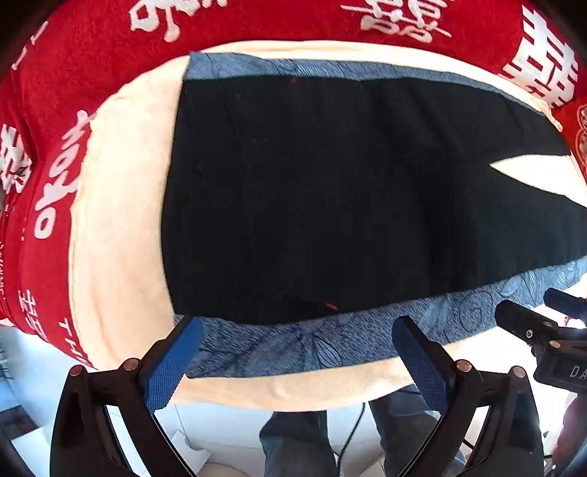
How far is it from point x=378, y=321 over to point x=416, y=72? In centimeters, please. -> 36.7 centimeters
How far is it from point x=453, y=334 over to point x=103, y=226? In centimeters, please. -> 41.9 centimeters
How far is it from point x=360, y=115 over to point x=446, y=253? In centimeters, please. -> 18.0 centimeters
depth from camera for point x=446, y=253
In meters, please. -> 0.192 meters
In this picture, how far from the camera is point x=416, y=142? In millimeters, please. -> 224 millimeters
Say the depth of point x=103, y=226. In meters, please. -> 0.213 meters
